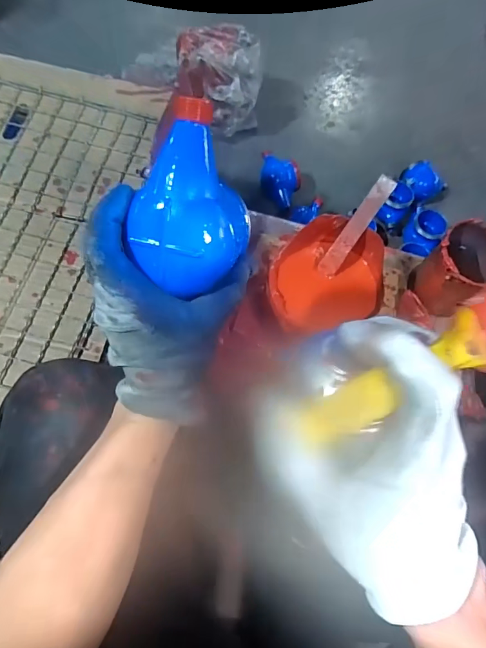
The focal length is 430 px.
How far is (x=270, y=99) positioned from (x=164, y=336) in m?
1.026

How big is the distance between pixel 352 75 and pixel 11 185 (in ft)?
3.432

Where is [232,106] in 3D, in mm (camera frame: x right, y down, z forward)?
(-26, -523, 1026)

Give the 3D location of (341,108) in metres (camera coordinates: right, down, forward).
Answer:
(0.275, -0.600, 1.188)

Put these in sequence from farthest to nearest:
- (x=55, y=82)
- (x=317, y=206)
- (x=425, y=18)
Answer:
(x=425, y=18)
(x=317, y=206)
(x=55, y=82)

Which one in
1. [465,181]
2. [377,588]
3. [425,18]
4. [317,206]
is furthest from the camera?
[425,18]

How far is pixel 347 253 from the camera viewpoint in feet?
1.922

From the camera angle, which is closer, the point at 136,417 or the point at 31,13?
the point at 136,417

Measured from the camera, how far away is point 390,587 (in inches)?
8.75

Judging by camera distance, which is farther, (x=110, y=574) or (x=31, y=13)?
(x=31, y=13)

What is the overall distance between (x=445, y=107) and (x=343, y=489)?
146.6 cm

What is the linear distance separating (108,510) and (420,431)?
21.6 cm

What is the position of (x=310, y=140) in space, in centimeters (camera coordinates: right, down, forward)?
(17.7, -48.4, 112.3)

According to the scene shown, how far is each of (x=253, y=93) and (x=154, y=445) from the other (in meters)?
0.945

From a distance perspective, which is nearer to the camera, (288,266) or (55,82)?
(288,266)

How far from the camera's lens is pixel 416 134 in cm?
122.1

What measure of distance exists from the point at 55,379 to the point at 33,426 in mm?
40

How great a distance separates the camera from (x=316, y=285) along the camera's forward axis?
595 mm

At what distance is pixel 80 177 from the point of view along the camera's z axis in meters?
0.635

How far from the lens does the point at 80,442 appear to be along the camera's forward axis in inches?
13.21

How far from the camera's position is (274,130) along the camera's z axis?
1.130 metres

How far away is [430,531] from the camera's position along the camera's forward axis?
22.5cm

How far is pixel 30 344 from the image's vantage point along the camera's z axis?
0.534m
